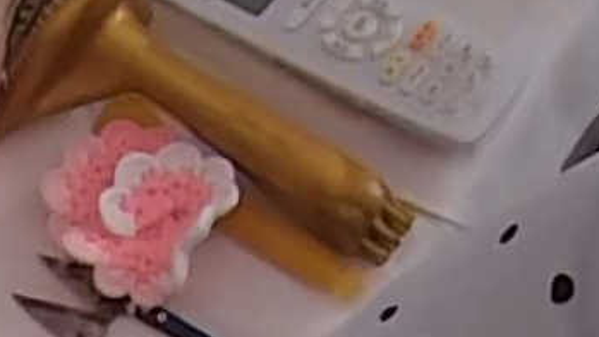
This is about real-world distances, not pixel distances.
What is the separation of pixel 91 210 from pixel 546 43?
19.0 cm

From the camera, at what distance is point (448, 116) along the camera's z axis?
46.5cm

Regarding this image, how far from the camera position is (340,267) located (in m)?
0.449

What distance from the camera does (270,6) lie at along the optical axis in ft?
1.633

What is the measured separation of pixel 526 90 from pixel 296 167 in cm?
9.9

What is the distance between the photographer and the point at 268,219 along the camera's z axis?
451 mm

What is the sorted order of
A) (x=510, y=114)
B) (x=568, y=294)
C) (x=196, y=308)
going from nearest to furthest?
1. (x=568, y=294)
2. (x=196, y=308)
3. (x=510, y=114)

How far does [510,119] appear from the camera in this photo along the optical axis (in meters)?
0.487

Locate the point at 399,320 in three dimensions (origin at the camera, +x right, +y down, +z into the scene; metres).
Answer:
(0.022, 0.033, 0.272)

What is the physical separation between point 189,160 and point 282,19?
0.073 metres

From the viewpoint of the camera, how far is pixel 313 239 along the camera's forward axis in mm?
450

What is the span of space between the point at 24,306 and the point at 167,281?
0.184 feet

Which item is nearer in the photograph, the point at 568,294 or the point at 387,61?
the point at 568,294

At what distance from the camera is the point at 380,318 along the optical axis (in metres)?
0.277

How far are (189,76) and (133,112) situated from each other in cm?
2.5

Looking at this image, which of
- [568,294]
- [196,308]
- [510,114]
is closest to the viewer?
[568,294]

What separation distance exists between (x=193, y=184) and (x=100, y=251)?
0.142 ft

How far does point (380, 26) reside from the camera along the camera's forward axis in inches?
19.19

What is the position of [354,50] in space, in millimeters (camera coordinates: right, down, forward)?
(21, -45, 482)

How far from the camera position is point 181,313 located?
44.3cm

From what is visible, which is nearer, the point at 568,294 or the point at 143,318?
the point at 568,294

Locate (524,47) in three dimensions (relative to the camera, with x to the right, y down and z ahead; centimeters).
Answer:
(8.8, -4.7, 49.6)

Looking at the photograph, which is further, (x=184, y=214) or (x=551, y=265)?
(x=184, y=214)
